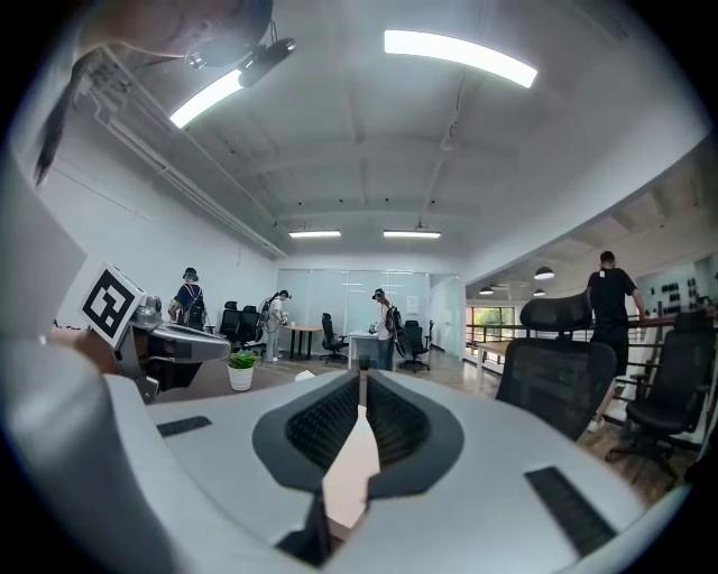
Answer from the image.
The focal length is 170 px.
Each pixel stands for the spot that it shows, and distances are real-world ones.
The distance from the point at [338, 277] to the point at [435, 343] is 4.1 m.
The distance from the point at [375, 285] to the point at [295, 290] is 2.3 m.
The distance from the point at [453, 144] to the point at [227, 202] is 4.4 m.
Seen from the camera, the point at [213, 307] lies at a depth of 3.0 m.
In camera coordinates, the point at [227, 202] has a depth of 3.0 m.
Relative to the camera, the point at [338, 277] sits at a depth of 4.6 m.
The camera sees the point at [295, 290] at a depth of 4.7 m.
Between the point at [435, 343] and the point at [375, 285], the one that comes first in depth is the point at [375, 285].
